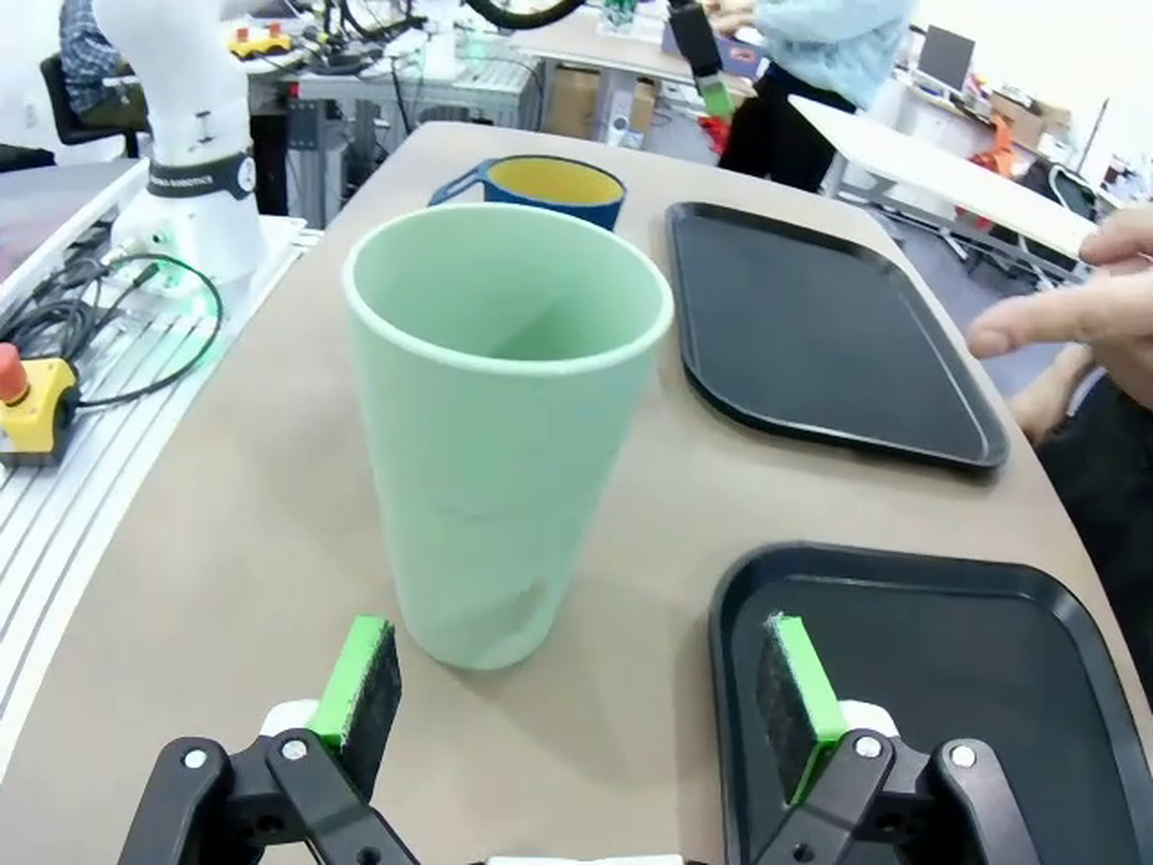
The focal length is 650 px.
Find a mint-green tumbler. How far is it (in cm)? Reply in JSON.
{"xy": [507, 451], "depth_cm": 15.7}
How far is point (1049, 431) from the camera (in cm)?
57.6
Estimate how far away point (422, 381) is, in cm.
14.4
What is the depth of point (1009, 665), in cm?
28.8
